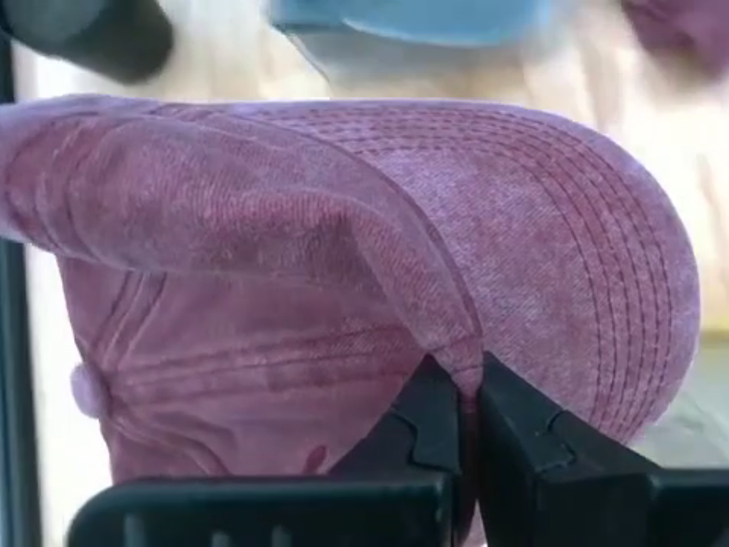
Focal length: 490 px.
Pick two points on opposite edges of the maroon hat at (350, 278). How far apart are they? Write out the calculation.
Physical size: about 18.1 cm
Edges: (65, 290), (694, 264)
Size in the image = sqrt((694 - 65)^2 + (290 - 264)^2) = 630 px
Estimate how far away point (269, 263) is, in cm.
11.5
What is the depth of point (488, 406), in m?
0.080
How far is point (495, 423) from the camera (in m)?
0.076
